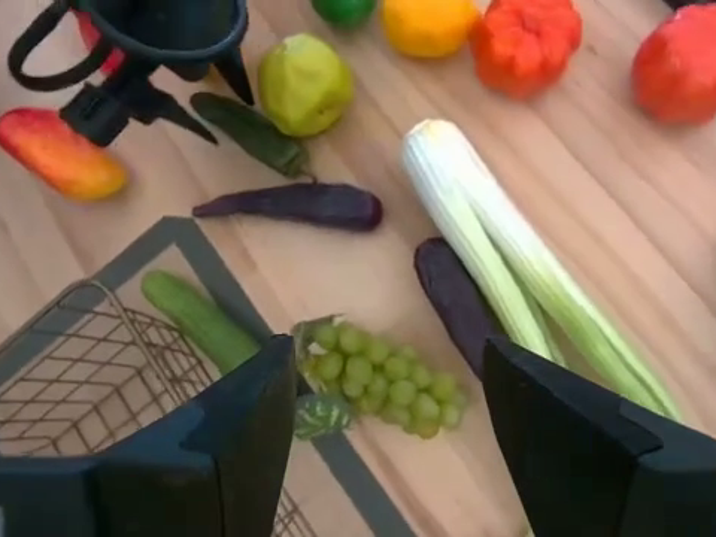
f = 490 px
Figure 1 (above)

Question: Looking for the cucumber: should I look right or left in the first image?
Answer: left

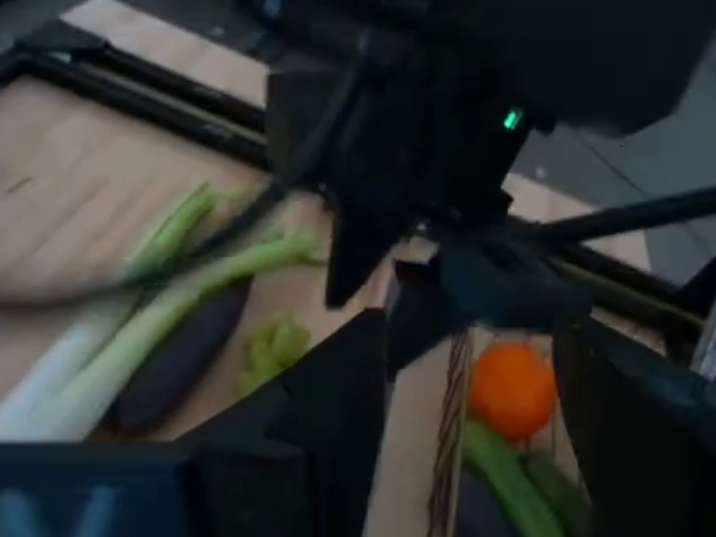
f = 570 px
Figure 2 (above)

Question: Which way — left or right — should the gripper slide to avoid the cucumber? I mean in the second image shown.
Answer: left

